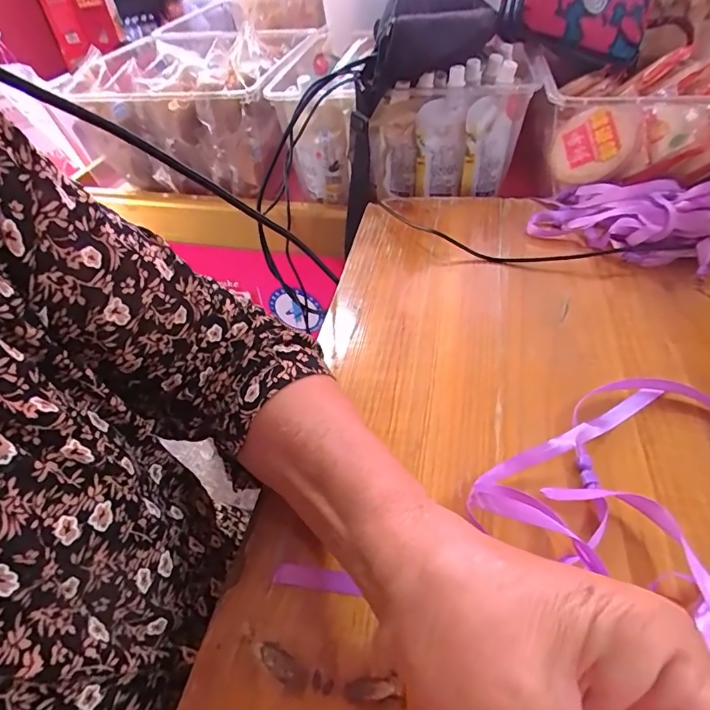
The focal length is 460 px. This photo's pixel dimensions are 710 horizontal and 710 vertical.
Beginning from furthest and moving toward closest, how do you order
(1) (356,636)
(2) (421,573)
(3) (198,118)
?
1. (3) (198,118)
2. (1) (356,636)
3. (2) (421,573)

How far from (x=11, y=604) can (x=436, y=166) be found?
1.721 ft

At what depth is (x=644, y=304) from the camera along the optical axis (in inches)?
14.33

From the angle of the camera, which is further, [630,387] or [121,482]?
[630,387]

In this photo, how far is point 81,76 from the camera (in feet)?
1.896

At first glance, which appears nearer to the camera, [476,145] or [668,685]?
[668,685]

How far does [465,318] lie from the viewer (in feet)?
1.214

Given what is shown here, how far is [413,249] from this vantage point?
1.446ft

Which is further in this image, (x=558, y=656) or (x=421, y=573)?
(x=421, y=573)

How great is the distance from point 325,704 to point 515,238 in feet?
1.308

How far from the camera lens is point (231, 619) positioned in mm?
232

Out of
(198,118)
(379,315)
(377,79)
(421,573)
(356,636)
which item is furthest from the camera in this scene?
(198,118)

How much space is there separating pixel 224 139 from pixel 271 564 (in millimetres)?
511

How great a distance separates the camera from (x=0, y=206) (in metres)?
0.182

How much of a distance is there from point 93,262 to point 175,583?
0.594ft

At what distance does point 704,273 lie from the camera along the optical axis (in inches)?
14.93

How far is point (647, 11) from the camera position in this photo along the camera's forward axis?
59.7 cm

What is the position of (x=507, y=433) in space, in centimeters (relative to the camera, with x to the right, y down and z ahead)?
(9.7, 5.0, 29.1)

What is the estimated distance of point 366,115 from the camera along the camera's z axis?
47.1 cm

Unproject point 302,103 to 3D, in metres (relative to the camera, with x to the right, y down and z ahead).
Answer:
(-0.053, -0.256, 0.466)

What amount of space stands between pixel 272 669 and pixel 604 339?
30.1cm

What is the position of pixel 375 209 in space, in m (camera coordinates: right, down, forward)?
(0.023, -0.161, 0.507)

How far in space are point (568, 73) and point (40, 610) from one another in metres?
0.750
